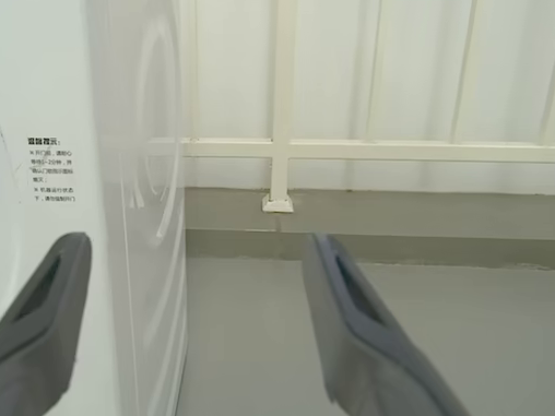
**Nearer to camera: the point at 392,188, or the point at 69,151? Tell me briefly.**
The point at 69,151 is closer to the camera.

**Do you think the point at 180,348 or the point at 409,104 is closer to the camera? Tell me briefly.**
The point at 180,348 is closer to the camera.

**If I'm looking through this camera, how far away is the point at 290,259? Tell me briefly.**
Close to 118.0 cm.

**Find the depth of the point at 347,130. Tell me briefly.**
132.7 cm from the camera.

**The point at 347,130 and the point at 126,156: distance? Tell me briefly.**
Just about 97.2 cm.

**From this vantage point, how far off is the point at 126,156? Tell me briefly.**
Around 40.7 cm.

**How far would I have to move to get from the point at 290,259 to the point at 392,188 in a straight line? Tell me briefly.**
Roughly 36.3 cm in a straight line.

